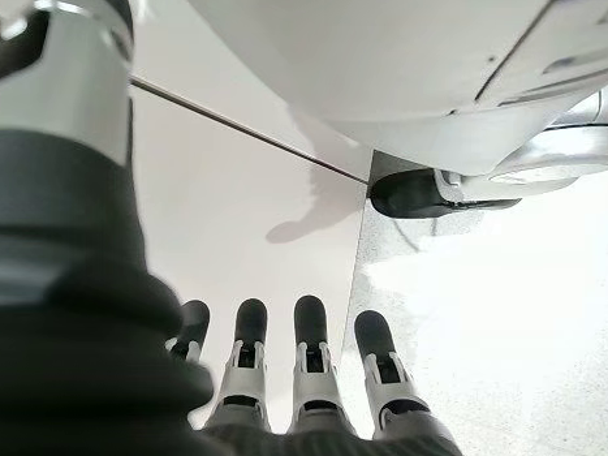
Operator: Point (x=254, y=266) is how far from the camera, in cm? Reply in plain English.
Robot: Measured from the camera, point (x=254, y=266) is 28.7 centimetres away.
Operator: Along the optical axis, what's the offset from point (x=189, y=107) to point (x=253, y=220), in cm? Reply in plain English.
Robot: The depth gap between point (x=189, y=107) and the farther point (x=253, y=220) is 8.1 centimetres.
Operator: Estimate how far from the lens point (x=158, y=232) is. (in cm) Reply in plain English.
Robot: The camera is separated from point (x=158, y=232) by 18.8 centimetres.
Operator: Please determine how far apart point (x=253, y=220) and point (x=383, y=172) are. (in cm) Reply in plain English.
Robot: The segment joining point (x=253, y=220) and point (x=383, y=172) has a length of 33.1 centimetres.
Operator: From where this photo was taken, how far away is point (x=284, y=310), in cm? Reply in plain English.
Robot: From the viewpoint of this photo, point (x=284, y=310) is 35.1 centimetres away.
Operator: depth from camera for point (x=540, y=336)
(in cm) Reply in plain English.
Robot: The camera sees point (x=540, y=336) at a depth of 53.6 centimetres.
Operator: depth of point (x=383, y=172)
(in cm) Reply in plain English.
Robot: Seen from the camera, point (x=383, y=172) lies at a depth of 56.5 centimetres.
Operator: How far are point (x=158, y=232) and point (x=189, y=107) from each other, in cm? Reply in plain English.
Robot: The real-world distance between point (x=158, y=232) and point (x=189, y=107) is approximately 6.2 centimetres.
